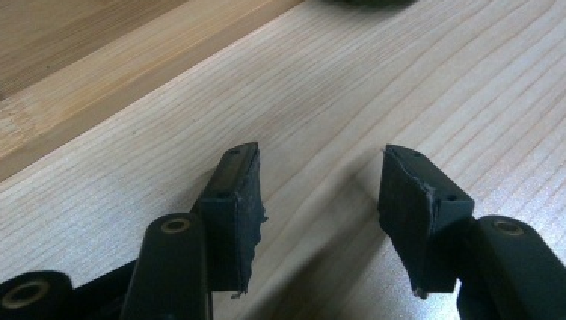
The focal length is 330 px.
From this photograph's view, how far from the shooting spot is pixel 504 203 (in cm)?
10.9

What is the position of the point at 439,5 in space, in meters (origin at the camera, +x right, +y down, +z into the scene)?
(0.069, -0.068, 0.142)

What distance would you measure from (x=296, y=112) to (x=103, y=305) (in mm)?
85

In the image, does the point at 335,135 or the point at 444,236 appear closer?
the point at 444,236

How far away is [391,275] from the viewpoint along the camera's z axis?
0.334 ft

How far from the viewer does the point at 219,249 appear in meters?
0.073

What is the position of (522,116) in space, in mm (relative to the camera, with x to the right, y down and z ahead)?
(91, -16, 121)

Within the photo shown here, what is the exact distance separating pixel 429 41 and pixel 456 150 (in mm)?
49

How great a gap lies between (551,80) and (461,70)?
0.118 ft

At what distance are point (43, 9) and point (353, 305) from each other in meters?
0.163

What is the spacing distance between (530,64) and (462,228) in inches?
4.04

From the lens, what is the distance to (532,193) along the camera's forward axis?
0.361ft

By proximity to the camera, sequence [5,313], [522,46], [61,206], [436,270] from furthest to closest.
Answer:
1. [522,46]
2. [61,206]
3. [436,270]
4. [5,313]

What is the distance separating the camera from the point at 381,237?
10.6cm

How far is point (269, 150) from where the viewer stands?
0.388ft

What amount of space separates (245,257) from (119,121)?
0.079m

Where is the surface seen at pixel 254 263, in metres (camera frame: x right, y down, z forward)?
(-0.009, 0.033, 0.104)

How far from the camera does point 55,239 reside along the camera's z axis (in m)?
0.107

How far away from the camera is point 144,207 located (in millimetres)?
111

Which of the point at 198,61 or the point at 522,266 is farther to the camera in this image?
the point at 198,61

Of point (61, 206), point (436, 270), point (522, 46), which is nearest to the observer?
point (436, 270)

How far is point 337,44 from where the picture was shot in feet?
0.442

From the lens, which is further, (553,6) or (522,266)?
(553,6)
